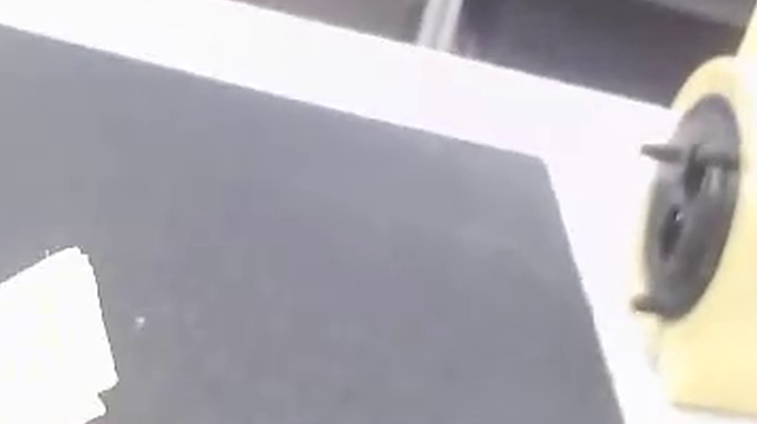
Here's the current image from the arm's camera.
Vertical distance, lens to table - 0.306 m
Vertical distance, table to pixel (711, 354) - 0.033 m
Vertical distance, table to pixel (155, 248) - 0.000 m
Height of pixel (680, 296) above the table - 0.049 m
